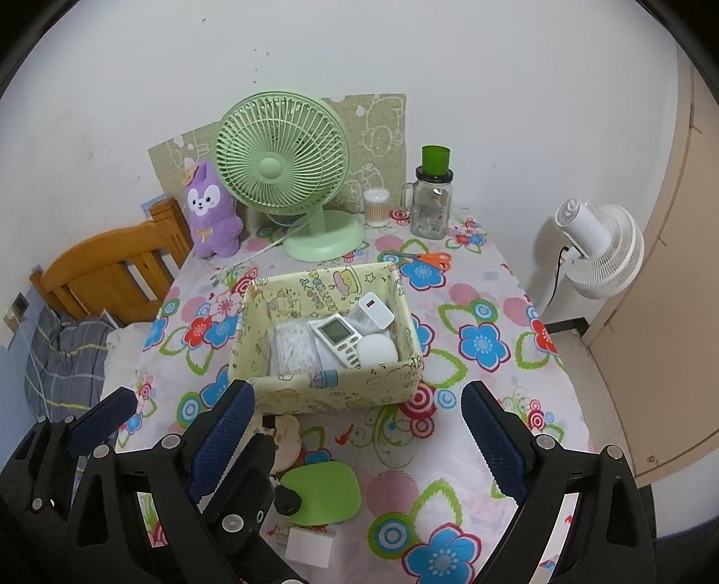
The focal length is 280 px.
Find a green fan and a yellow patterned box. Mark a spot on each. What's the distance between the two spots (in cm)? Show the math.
Green fan: at (281, 152), depth ≈ 32.3 cm
Yellow patterned box: at (273, 301), depth ≈ 37.4 cm
Offset across the image ≈ 20.1 cm
Depth offset = 37.4 − 32.3 = 5.1 cm
Distance = √(offset across the image² + depth offset²) = √(20.1² + 5.1²) = 20.7 cm
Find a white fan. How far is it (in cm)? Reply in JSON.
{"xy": [585, 227], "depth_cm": 48.9}
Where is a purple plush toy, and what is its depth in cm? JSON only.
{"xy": [215, 226], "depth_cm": 51.5}
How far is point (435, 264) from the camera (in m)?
0.49
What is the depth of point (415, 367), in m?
0.26
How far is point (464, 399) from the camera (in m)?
0.11
